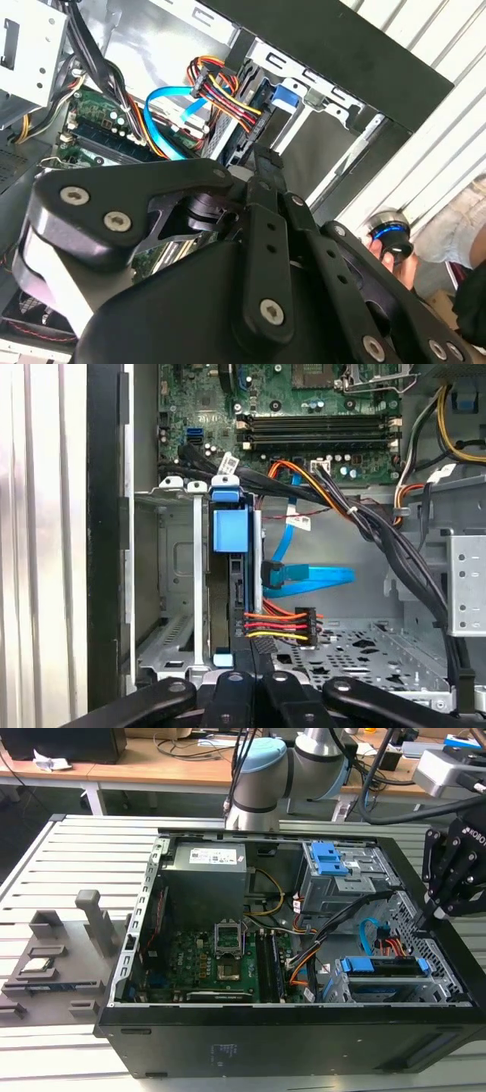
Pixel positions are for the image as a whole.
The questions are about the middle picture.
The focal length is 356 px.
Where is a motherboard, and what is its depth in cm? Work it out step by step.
Position in the image: (303, 380)
Edges: (159, 393), (397, 393)
Span in the image = 397 - 159 = 238 px
True span: about 24.3 cm
Depth = focal length * true span / span in the image = 356 * 24.3 / 238 = 36.3 cm
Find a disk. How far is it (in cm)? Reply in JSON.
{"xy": [232, 541], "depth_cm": 22.2}
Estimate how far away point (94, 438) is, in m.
0.210
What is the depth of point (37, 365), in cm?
39.8
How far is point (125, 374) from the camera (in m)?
0.216
